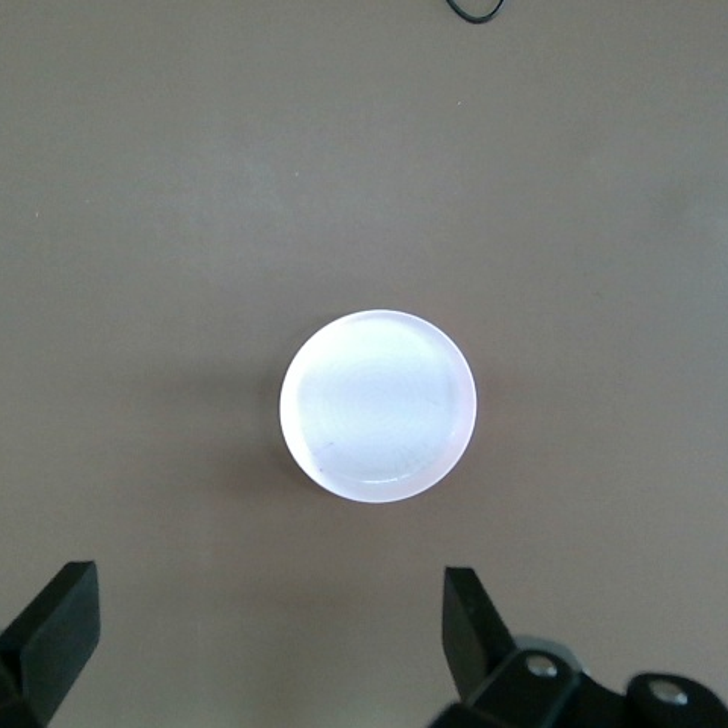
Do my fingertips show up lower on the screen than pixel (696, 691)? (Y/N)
N.
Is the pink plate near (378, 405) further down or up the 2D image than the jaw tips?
Up.
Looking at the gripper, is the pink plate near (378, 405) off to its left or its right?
Right.
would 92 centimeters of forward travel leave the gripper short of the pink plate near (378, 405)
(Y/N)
N
